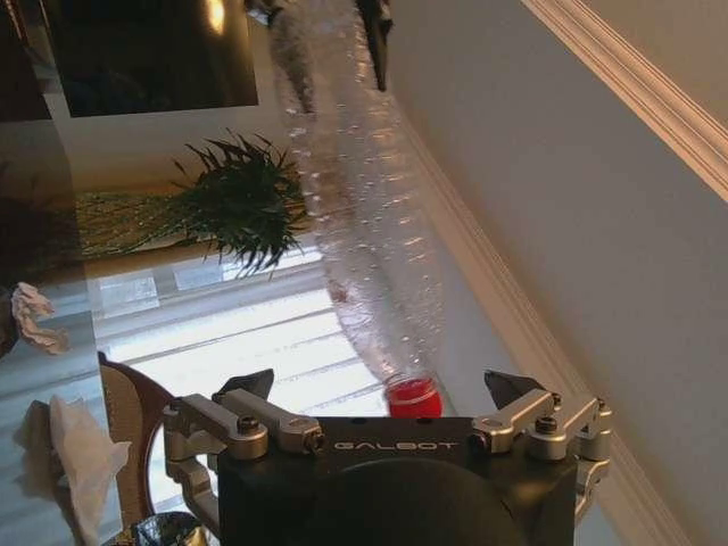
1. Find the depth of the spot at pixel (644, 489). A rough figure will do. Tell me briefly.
1.7 m, roughly.
